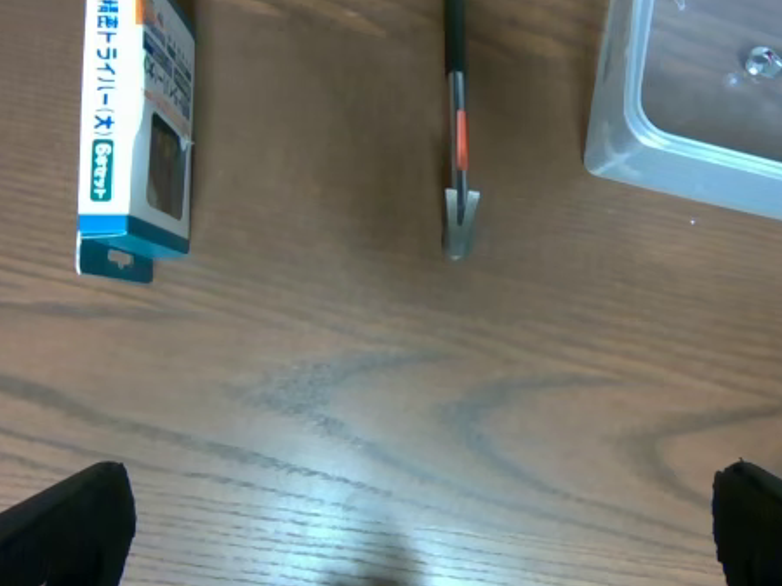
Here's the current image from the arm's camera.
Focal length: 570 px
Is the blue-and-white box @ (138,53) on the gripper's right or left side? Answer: Left
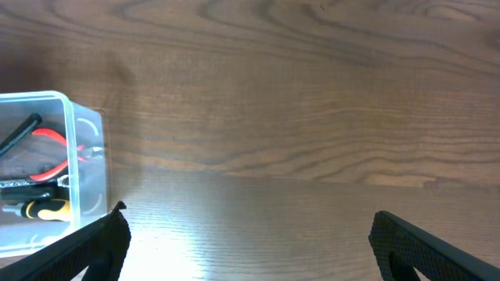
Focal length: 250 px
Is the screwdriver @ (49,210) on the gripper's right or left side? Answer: Left
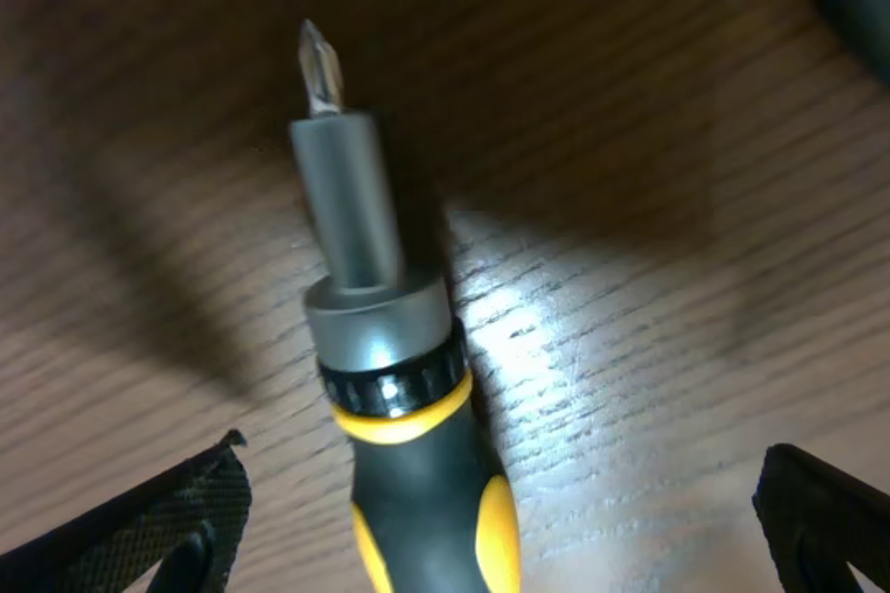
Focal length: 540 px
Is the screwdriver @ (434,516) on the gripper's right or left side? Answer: Left
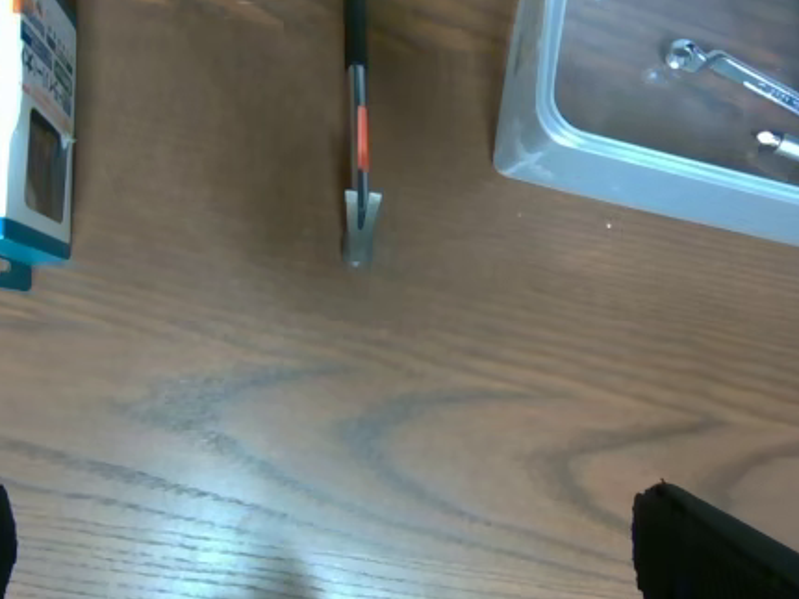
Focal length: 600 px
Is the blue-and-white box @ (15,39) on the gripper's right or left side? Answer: Left
